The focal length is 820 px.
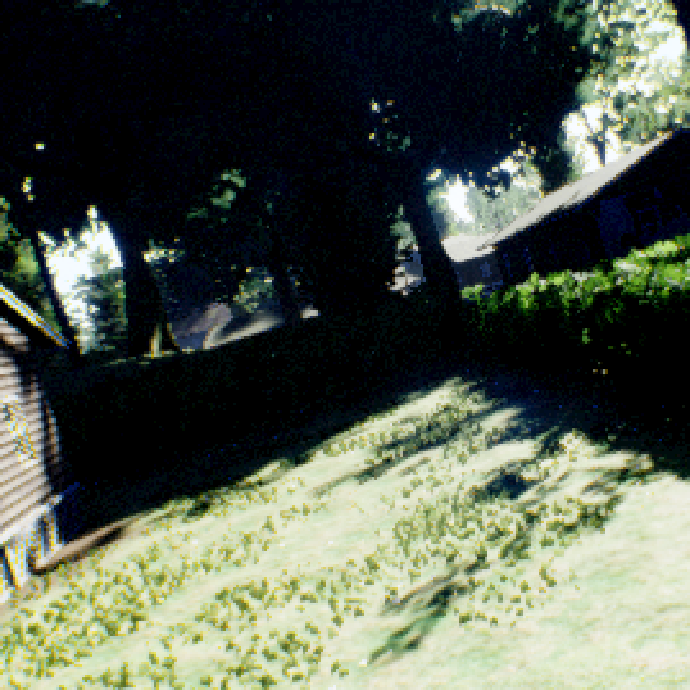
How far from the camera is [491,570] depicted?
352 inches

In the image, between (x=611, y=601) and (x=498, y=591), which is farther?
(x=498, y=591)

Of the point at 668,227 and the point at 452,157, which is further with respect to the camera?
the point at 452,157

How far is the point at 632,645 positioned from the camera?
20.7 ft

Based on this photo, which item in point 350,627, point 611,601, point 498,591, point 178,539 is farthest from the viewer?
point 178,539

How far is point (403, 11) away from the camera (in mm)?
35361

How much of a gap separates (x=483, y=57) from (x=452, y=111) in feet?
22.7

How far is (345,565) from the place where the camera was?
1099 centimetres

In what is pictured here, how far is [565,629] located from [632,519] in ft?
7.76

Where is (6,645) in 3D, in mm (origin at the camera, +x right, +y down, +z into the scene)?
(-4712, 4278, 12977)

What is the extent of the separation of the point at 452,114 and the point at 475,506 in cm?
2874

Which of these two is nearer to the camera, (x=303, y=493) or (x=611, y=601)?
(x=611, y=601)

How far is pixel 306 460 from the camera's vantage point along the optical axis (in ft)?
66.0

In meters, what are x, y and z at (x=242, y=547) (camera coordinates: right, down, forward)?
(-1.53, 3.25, 13.90)

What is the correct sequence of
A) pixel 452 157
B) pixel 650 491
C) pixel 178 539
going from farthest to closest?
pixel 452 157, pixel 178 539, pixel 650 491

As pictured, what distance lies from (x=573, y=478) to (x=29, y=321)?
14.3 meters

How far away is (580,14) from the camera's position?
1387 inches

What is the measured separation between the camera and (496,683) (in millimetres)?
6542

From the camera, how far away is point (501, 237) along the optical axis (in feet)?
166

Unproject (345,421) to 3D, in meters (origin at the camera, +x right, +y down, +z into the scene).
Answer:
(0.18, 2.17, 24.04)

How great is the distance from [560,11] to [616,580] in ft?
111

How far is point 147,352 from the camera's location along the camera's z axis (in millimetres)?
49277

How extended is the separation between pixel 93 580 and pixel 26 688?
15.5 ft
